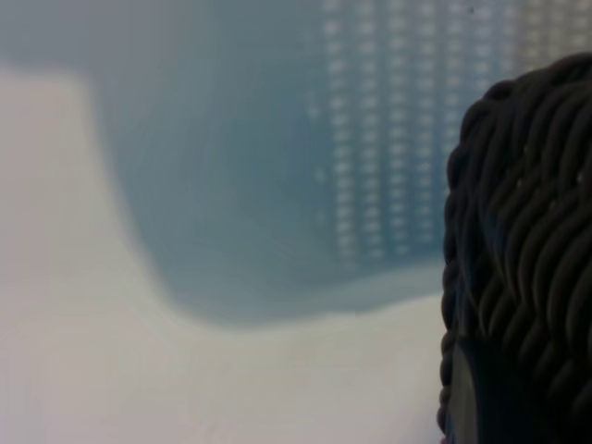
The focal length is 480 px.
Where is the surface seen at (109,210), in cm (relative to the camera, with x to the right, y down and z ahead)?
(-7.0, 0.0, 17.5)

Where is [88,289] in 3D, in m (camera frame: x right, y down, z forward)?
(-0.083, 0.031, 0.187)

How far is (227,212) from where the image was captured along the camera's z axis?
183mm

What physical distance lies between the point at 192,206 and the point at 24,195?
0.056 metres

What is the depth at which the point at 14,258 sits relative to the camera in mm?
173

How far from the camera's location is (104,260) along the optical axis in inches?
7.23

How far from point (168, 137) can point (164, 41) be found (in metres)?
0.032

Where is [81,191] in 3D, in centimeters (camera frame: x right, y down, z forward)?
(-7.7, -0.6, 16.9)

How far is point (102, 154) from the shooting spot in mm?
165

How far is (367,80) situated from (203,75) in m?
0.057

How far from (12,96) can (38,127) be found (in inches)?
0.45

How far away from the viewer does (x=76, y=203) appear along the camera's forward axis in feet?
0.560

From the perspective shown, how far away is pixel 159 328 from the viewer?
0.202 meters

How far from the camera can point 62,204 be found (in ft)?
0.557

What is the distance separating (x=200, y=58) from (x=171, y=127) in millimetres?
25

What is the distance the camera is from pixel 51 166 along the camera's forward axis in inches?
6.42

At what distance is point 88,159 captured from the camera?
0.540 feet

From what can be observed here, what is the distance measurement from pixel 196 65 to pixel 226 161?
0.114 feet
